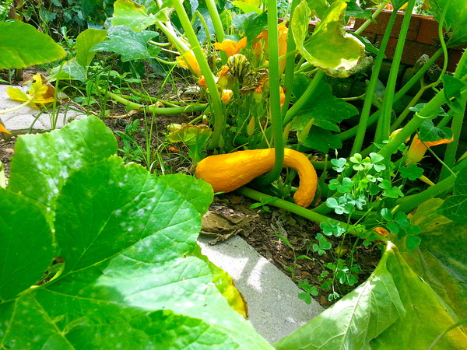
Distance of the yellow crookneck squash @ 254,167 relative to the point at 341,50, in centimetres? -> approx. 30.8 centimeters
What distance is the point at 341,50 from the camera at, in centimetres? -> approx. 105.7 centimeters
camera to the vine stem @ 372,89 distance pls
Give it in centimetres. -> approx. 123.7 centimeters
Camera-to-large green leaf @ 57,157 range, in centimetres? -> approx. 72.4 centimeters
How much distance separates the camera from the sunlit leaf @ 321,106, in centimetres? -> approx. 127.5 centimeters
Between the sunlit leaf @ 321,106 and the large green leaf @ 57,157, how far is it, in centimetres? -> approx. 69.9 centimeters
